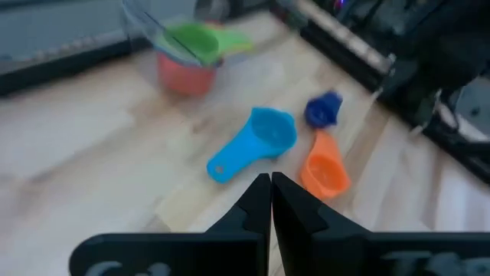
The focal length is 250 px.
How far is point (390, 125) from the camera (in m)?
0.48
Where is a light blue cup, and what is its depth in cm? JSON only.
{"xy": [264, 139], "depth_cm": 31.6}
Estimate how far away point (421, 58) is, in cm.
44.9
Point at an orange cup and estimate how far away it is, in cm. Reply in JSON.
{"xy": [325, 180], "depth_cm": 32.9}
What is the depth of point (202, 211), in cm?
26.4
